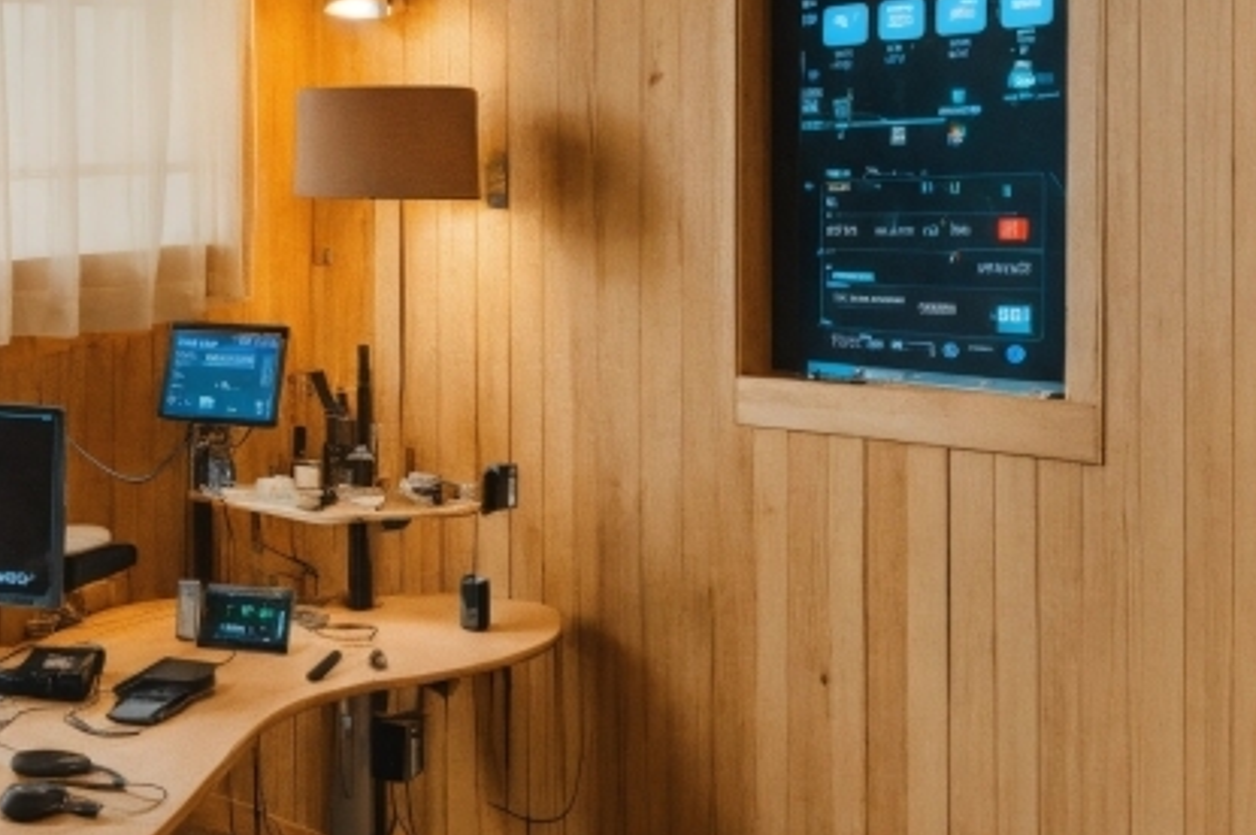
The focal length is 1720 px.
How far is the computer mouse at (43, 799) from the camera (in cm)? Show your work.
Edge pixels: (0, 811), (99, 804)
True size: about 13.6 cm
Size in pixels = sqrt((99 - 0)^2 + (811 - 804)^2) = 99 px
Distance from the camera = focal length * true size / size in pixels = 1720 * 13.6 / 99 = 236.3 cm
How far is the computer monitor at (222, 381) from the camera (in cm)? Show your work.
Edge pixels: (162, 374), (284, 374)
True size: about 24.3 cm
Size in pixels = 284 - 162 = 122 px
Distance from the camera = focal length * true size / size in pixels = 1720 * 24.3 / 122 = 342.6 cm
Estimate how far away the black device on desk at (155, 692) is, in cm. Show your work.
Edge pixels: (111, 722), (214, 662)
True size: about 19.3 cm
Size in pixels = sqrt((214 - 111)^2 + (722 - 662)^2) = 119 px
Distance from the camera = focal length * true size / size in pixels = 1720 * 19.3 / 119 = 279.0 cm
